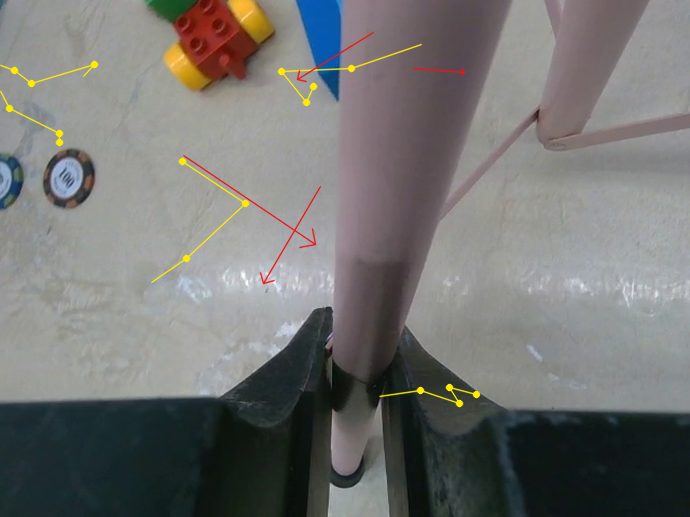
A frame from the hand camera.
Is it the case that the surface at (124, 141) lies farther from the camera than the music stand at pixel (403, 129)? Yes
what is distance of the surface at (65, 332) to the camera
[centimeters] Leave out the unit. 30
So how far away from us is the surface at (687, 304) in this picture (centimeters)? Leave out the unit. 20
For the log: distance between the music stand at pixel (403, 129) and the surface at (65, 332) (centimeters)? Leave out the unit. 32
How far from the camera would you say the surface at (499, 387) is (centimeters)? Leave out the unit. 22
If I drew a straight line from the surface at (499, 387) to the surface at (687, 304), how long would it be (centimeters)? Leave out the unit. 9
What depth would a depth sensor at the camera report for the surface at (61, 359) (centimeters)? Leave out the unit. 30
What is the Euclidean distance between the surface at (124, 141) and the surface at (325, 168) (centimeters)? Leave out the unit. 14
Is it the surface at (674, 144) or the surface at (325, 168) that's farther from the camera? surface at (325, 168)
